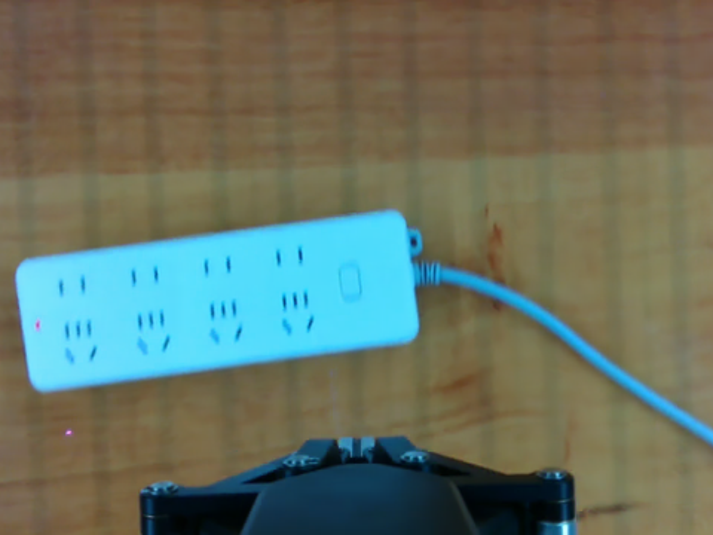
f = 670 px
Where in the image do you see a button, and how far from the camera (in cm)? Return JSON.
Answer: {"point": [354, 280], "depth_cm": 38.7}
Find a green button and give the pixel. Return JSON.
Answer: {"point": null}
